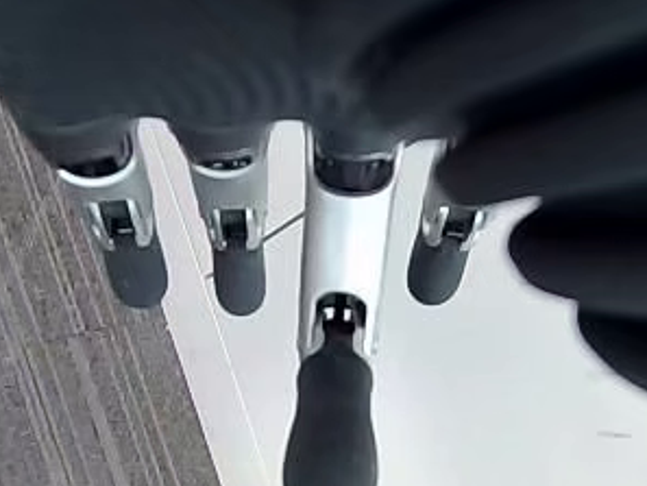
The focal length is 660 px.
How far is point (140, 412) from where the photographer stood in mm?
643

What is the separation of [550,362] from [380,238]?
0.963 feet

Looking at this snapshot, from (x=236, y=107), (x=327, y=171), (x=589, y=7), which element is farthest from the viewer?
(x=327, y=171)

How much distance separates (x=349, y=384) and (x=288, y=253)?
42.8 cm

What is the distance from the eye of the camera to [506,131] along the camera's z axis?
0.219 ft

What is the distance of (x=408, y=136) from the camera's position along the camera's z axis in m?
0.078

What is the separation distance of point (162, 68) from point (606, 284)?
0.053 metres

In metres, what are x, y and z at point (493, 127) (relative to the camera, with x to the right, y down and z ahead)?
(0.017, -0.011, 0.067)

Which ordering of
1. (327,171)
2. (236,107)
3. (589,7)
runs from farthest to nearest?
(327,171), (236,107), (589,7)

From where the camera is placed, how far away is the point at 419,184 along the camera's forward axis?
427 millimetres

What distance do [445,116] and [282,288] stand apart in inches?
19.38

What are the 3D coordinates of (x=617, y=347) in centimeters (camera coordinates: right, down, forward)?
(3.3, 1.2, 7.4)

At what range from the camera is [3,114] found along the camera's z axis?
25.83 inches

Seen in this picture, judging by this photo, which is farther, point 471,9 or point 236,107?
point 236,107

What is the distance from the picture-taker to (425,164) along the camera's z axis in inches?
16.58

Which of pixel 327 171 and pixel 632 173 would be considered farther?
pixel 327 171

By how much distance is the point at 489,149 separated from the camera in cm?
6.9

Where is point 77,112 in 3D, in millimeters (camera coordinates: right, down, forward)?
(-31, -16, 85)

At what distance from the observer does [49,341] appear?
0.611 metres

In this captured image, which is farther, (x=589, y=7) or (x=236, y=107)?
(x=236, y=107)

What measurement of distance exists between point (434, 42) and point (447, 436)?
0.423 metres

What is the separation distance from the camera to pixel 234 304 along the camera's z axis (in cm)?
17.8

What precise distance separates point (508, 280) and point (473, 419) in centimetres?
10.3
